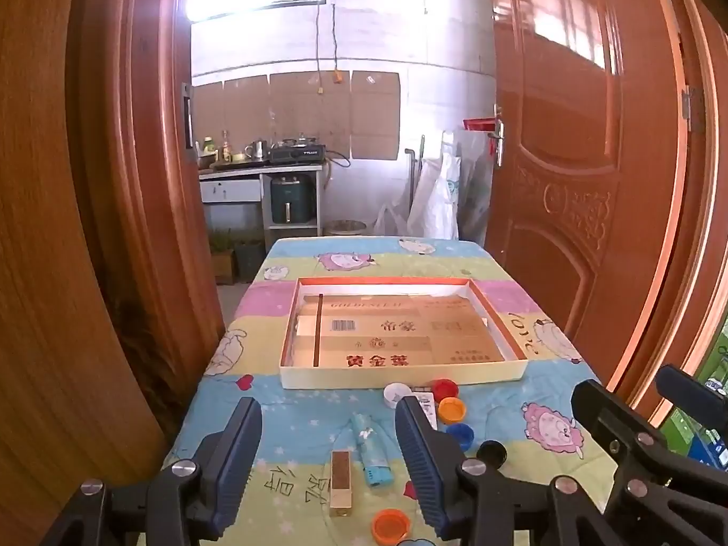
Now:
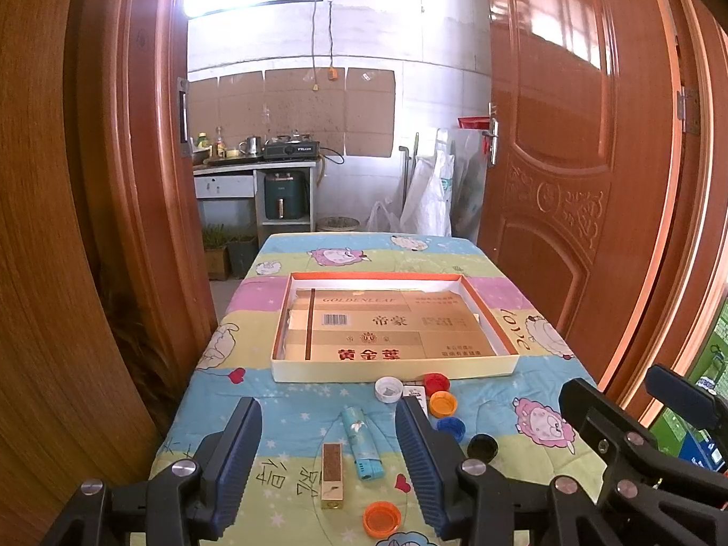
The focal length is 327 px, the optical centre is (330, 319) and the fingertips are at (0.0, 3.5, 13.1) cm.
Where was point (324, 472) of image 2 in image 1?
[333, 479]
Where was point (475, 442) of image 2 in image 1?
[484, 448]
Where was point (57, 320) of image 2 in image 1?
[63, 329]
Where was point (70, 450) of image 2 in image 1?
[77, 459]
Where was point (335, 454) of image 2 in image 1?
[344, 461]
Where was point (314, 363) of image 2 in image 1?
[322, 369]
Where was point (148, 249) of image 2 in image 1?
[154, 255]
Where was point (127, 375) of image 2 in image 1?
[135, 383]
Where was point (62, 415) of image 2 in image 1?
[69, 424]
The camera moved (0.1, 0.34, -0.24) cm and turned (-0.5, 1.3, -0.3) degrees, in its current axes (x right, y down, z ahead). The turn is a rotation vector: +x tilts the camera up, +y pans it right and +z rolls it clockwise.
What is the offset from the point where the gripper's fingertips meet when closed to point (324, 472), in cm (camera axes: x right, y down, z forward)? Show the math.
Match in image 1: (333, 479)
Lens distortion: small
Without the rotation = (333, 479) rotated by (0.5, -1.3, 0.3) degrees = (325, 475)
Shift in y = 475 - 472 = 3 px, too small to triangulate
Depth: about 25.3 cm
Right of the camera: about -0.5 cm
Down from the camera: about 12.8 cm
Offset = (right, down, depth) - fingertips = (-0.5, 12.8, 25.3) - (0.0, 3.5, 13.1) = (-0.5, 9.3, 12.2) cm
If I closed now, would that point be between the fingertips? no
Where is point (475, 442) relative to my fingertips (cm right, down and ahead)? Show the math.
Match in image 1: (484, 448)
Lens distortion: too large to triangulate
Depth: about 27.8 cm
Right of the camera: about 14.0 cm
Down from the camera: about 11.9 cm
Offset = (right, down, depth) - fingertips = (14.0, 11.9, 27.8) - (0.0, 3.5, 13.1) = (14.0, 8.4, 14.7) cm
If I closed now, would that point be between the fingertips? no
